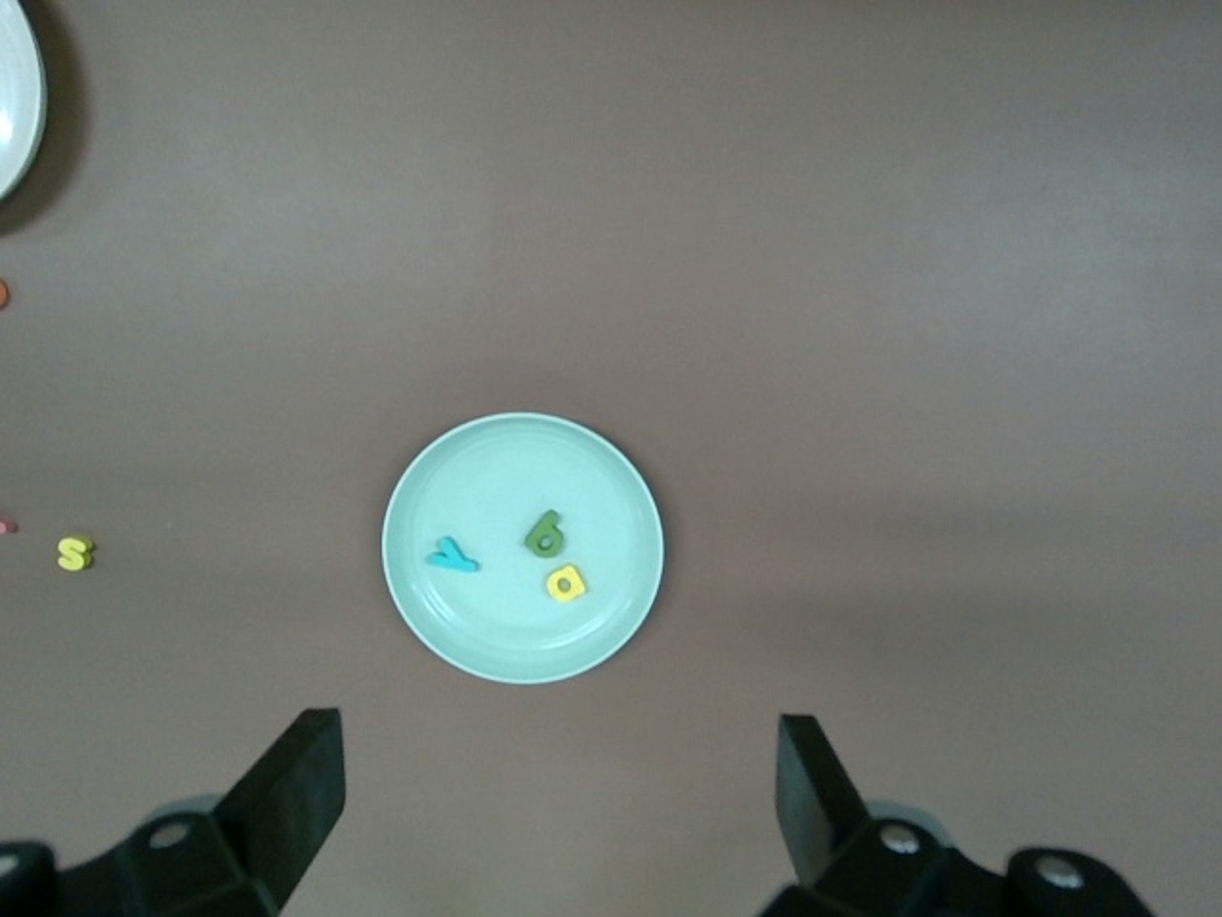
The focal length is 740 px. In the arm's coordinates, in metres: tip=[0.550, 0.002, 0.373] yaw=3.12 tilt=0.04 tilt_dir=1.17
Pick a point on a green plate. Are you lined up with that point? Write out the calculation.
Green plate: pixel (611, 480)
Spot straight below the gripper: (602, 467)
Offset right in the picture ≈ 0.006 m
Offset up in the picture ≈ -0.010 m
Picture right, in the arm's axes = (cos(yaw), sin(yaw)) = (cos(3.12), sin(3.12)) = (-1.000, 0.022)
Picture up, in the arm's axes = (-sin(yaw), cos(yaw)) = (-0.022, -1.000)
Move = offset right · picture right + offset up · picture up = 0.006 · (-1.000, 0.022) + (-0.010) · (-0.022, -1.000) = (-0.006, 0.010) m
New position = tip + move = (0.550, 0.002) + (-0.006, 0.010) = (0.544, 0.012) m
Distance to move = √((-0.006)² + 0.010²) = 0.012 m
Lined up (within 0.02 m)? 0.012 < 0.02, so yes
